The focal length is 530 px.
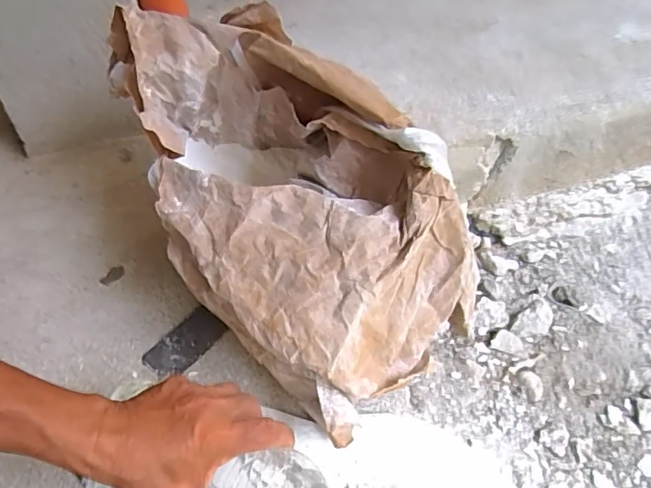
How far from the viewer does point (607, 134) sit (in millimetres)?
1059

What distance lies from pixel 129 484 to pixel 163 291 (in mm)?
373

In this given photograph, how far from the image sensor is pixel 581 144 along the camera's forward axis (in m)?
1.053

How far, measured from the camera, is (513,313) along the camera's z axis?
1003mm

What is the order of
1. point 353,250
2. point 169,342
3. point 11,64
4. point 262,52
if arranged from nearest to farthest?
point 353,250
point 262,52
point 169,342
point 11,64

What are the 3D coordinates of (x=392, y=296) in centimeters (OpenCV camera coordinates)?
(6.3, 5.0, 51.6)

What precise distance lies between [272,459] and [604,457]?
24.35 inches

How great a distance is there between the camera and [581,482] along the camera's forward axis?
799mm

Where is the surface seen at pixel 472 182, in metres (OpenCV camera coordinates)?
(0.272, -0.116, 1.021)

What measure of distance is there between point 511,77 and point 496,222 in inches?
11.48

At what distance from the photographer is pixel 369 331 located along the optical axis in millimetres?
513

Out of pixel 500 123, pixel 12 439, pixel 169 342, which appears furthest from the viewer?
pixel 500 123

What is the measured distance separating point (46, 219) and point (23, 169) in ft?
0.567

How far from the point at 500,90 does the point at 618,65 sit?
0.940 ft

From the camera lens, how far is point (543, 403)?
88.8 centimetres

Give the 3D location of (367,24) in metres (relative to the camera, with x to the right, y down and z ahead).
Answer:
(0.097, -0.528, 1.281)

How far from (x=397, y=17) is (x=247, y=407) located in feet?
3.645

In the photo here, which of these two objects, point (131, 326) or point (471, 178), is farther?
point (471, 178)

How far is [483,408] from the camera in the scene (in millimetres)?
871

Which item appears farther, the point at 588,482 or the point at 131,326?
the point at 588,482

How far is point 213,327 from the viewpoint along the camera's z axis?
66.5cm

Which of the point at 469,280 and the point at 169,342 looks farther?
the point at 169,342

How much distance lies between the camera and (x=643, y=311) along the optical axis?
3.412 feet
